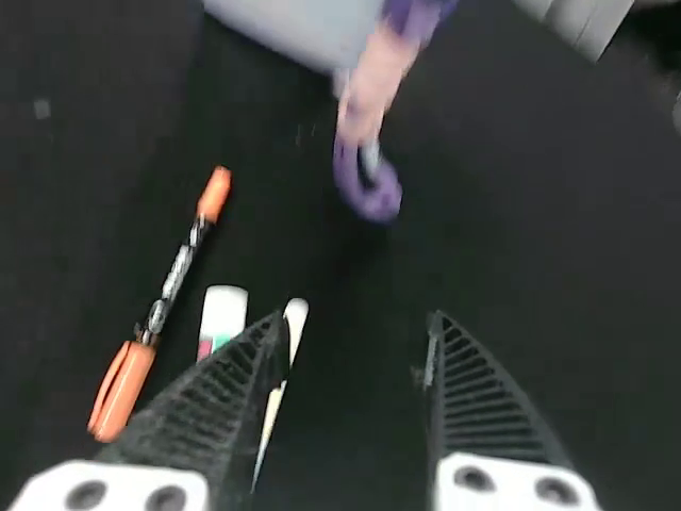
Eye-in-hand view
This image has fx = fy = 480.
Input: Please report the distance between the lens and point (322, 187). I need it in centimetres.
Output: 26.1 centimetres
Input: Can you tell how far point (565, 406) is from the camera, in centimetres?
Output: 24.3 centimetres
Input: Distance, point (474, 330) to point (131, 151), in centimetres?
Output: 20.0 centimetres
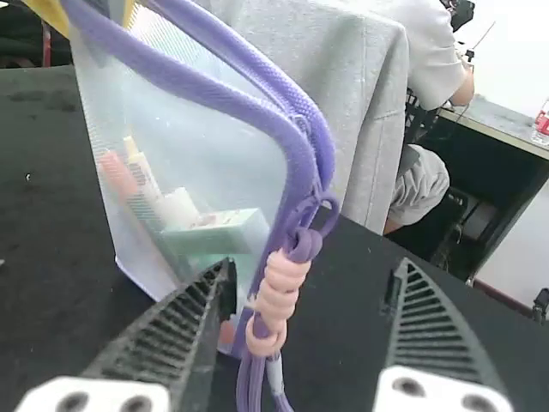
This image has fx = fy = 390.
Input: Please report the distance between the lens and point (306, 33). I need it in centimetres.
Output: 59.1 centimetres
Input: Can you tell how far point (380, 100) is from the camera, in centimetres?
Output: 58.5 centimetres
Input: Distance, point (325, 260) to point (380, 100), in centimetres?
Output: 32.1 centimetres
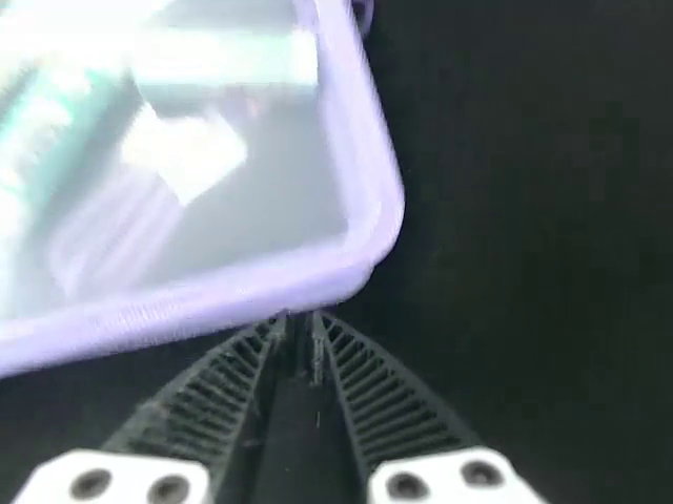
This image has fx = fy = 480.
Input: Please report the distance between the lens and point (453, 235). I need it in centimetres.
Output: 17.7 centimetres
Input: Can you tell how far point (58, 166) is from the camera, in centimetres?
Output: 16.4 centimetres
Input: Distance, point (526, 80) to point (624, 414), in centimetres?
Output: 13.3 centimetres
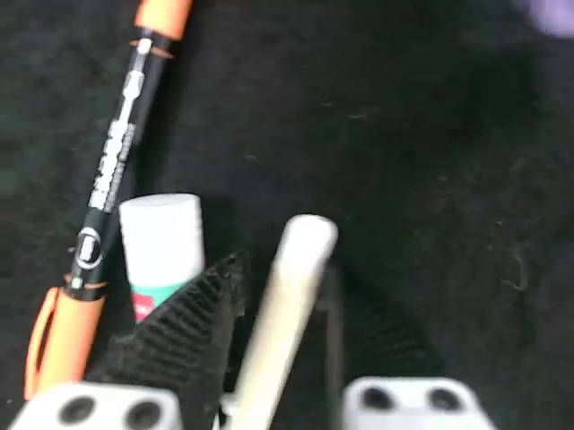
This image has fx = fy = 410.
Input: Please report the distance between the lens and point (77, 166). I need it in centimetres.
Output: 11.7 centimetres
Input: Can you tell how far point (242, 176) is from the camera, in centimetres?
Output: 11.8 centimetres
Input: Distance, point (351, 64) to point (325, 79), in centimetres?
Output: 0.8 centimetres
